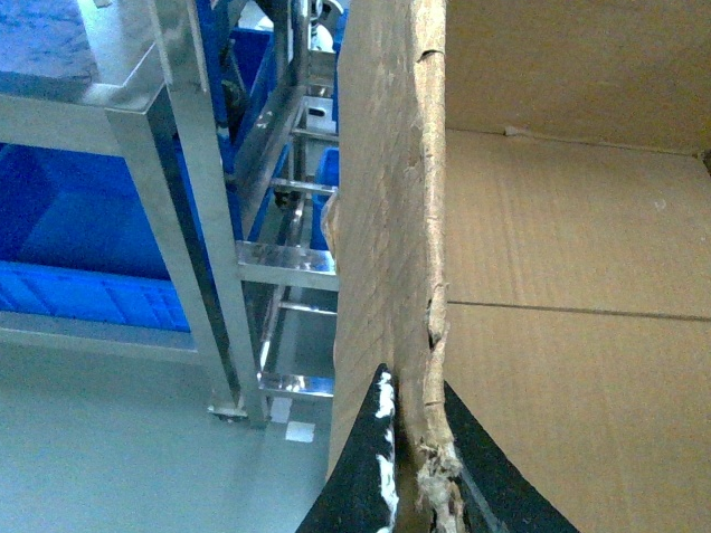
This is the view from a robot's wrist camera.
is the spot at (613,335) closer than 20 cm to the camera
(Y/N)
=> N
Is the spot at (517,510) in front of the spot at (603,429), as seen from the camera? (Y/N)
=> Y
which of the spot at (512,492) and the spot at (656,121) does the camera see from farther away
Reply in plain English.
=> For the spot at (512,492) versus the spot at (656,121), the deeper object is the spot at (656,121).
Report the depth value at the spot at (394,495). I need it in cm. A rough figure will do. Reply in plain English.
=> The camera sees the spot at (394,495) at a depth of 6 cm.
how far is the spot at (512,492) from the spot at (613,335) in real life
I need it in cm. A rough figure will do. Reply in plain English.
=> The actual distance between the spot at (613,335) and the spot at (512,492) is close to 27 cm.
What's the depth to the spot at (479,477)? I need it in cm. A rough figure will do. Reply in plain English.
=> The distance between the camera and the spot at (479,477) comes out to 7 cm.
